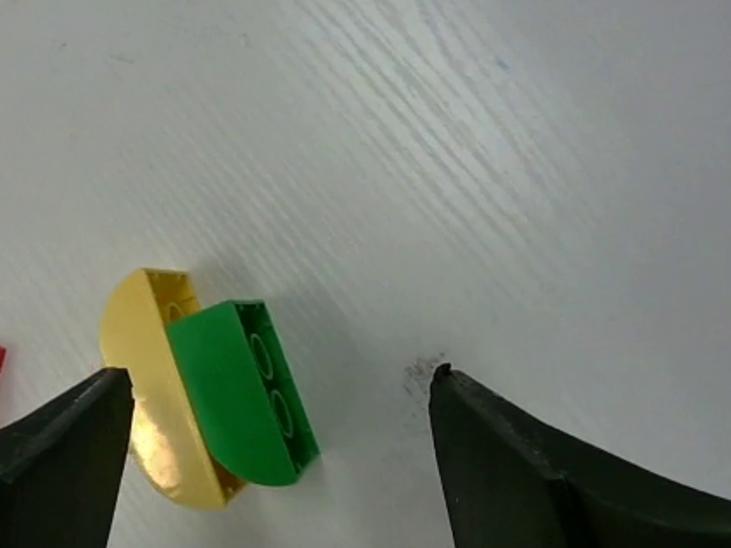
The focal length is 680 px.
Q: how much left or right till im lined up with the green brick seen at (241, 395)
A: Roughly 9 millimeters left for the green brick seen at (241, 395).
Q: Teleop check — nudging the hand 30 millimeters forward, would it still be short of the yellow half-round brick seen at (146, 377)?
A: no
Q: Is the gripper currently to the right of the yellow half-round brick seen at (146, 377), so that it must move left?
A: yes
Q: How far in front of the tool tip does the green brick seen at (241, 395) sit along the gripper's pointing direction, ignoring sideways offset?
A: 7 millimeters from the fingertips.
